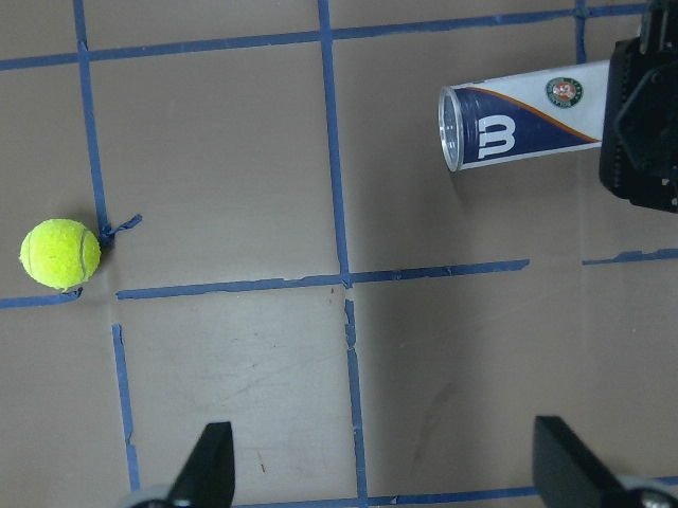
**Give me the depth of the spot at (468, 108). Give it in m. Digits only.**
0.404

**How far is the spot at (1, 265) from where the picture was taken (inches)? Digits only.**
19.7

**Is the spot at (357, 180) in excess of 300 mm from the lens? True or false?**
True.

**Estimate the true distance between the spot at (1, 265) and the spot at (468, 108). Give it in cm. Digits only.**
48.3

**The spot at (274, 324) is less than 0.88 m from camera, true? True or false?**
True.

